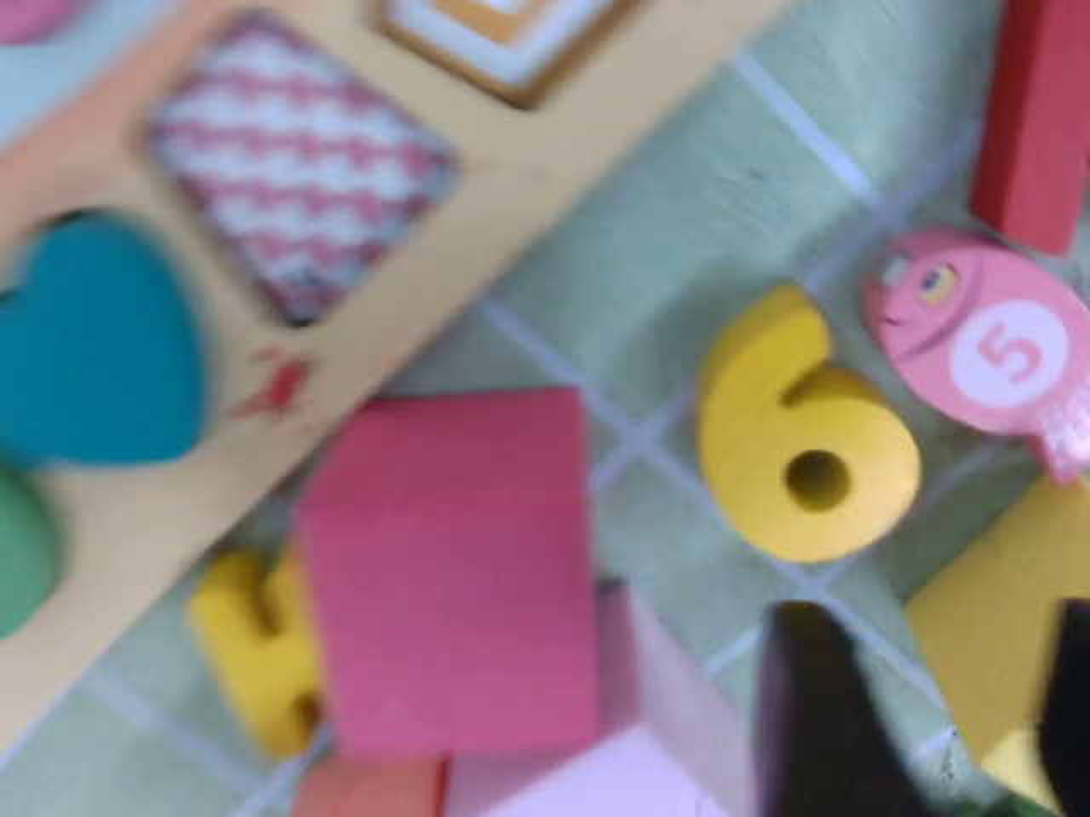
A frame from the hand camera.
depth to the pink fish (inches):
5.2
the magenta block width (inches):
1.4
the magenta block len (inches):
2.0
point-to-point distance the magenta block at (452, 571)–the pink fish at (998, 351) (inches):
2.9
